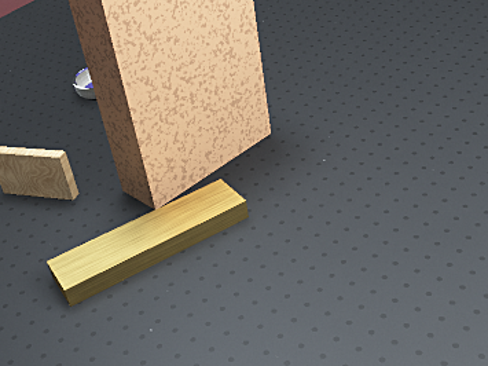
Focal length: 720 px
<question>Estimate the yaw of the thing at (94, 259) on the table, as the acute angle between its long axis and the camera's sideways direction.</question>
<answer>32°</answer>
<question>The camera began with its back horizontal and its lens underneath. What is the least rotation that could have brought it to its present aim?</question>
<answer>54°</answer>
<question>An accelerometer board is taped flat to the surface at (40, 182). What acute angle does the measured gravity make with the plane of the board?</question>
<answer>0°</answer>
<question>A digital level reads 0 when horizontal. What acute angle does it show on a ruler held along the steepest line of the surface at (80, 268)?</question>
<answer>0°</answer>
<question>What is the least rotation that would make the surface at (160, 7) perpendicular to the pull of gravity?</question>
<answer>90°</answer>
